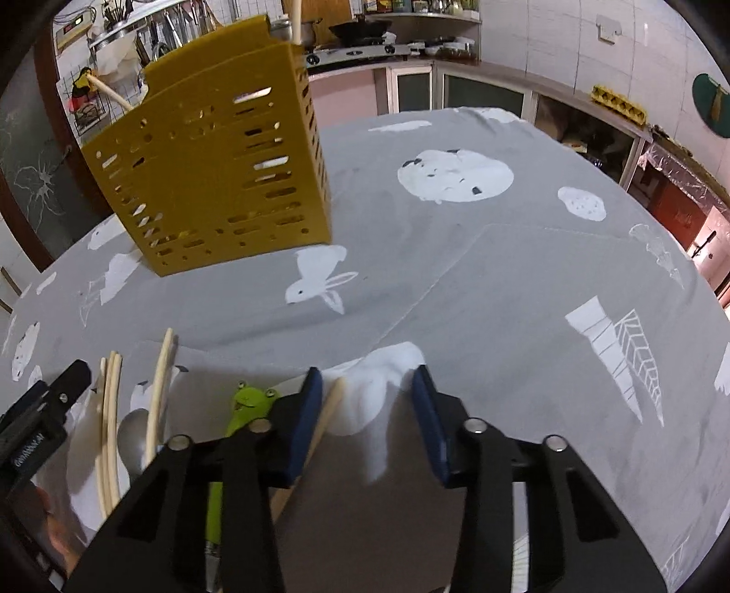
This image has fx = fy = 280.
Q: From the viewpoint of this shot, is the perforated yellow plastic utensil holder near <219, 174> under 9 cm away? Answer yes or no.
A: No
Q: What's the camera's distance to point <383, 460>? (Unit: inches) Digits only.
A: 4.1
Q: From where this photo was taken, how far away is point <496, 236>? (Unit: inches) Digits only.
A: 6.8
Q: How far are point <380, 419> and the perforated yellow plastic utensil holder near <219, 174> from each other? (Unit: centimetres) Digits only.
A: 15.5
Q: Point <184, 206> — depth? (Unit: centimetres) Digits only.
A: 14.5
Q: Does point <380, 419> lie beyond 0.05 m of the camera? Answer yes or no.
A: Yes
